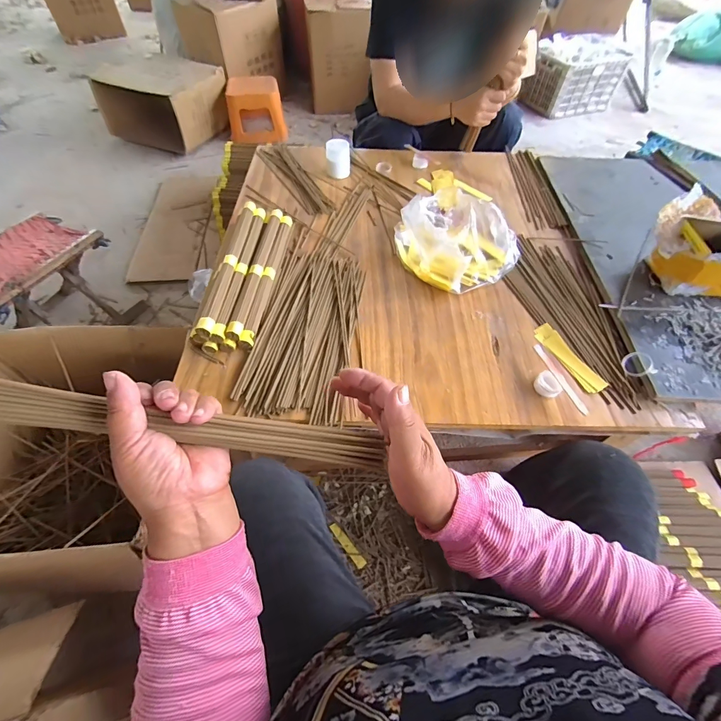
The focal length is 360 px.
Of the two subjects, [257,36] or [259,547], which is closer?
[259,547]

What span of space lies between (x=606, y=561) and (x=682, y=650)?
5.7 cm

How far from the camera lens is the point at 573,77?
1.864m

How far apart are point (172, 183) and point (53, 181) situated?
54.0 centimetres

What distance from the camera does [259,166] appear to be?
85.6 cm

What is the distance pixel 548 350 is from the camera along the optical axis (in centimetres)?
57.0

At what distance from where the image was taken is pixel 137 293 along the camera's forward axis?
3.923 ft

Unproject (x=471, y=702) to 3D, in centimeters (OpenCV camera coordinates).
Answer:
(6.4, 19.8, 20.6)

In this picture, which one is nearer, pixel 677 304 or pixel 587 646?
pixel 587 646

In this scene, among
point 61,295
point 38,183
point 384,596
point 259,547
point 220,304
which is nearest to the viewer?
point 259,547

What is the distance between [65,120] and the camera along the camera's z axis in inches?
70.73

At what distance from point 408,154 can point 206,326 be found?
68.5 cm

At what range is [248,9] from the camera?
1630mm

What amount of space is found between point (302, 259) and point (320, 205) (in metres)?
0.175

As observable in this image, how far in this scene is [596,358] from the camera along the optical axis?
0.562 m

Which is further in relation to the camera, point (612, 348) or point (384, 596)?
point (384, 596)

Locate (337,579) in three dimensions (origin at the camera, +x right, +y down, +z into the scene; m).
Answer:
(-0.028, 0.269, 0.439)

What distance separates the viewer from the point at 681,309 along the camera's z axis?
0.604m

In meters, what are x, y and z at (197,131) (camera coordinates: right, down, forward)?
(-0.755, -1.062, 1.653)

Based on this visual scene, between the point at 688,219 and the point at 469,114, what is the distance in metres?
0.506

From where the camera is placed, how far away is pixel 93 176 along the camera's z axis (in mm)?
1590

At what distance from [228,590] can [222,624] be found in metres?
0.019

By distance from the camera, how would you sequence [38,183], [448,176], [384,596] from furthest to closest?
[38,183]
[448,176]
[384,596]
